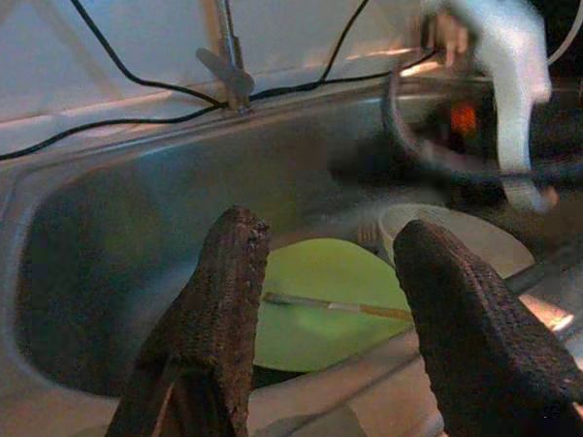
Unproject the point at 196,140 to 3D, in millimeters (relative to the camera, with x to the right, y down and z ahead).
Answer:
(-106, -86, 440)

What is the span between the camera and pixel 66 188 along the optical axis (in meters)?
0.36

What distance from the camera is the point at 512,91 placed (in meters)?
0.15

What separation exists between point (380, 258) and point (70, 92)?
39.9 centimetres

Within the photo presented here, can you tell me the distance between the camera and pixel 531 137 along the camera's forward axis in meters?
0.16

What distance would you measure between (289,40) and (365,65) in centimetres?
13.4

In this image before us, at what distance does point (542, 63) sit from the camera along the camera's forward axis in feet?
0.51

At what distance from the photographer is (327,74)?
1.917ft

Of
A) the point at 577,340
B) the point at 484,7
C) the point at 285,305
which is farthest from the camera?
the point at 285,305

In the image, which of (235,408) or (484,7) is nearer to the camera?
(235,408)

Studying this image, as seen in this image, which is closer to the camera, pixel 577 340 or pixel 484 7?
pixel 577 340

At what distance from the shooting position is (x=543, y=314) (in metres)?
0.13

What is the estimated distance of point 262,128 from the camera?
0.47 metres

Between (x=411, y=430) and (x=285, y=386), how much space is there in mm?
38

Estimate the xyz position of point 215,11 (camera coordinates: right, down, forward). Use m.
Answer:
(-0.087, -0.239, 0.453)

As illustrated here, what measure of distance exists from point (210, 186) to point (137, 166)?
0.274 ft

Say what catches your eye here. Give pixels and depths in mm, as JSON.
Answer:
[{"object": "thin utensil", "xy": [339, 307], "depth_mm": 393}]

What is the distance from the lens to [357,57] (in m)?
0.61
